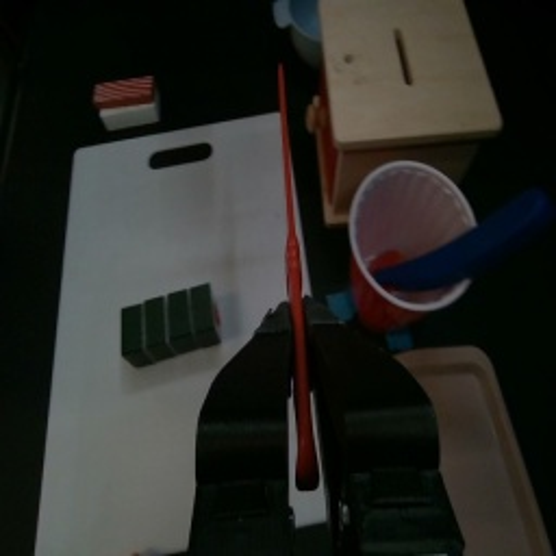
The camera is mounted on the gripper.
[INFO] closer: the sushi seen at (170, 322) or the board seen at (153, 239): sushi
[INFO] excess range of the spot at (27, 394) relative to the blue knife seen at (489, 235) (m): 0.101
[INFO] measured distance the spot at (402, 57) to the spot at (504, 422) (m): 0.283
